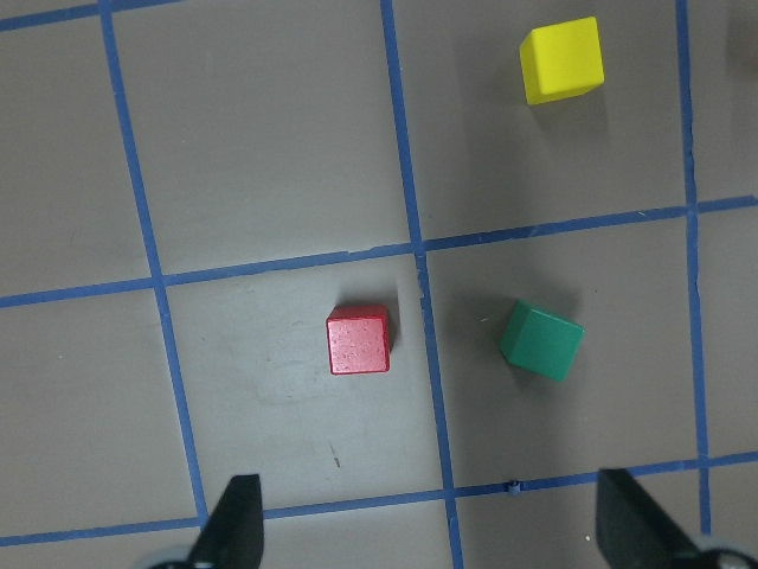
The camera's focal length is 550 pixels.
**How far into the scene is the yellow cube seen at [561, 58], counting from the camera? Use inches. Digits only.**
16.3

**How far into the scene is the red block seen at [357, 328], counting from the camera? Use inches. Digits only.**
18.0

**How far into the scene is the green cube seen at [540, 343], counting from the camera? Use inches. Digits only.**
17.6

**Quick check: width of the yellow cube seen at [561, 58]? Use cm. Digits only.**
5.9

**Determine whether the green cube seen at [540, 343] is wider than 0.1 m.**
no

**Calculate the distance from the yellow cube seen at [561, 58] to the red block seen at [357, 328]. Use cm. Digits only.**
26.1

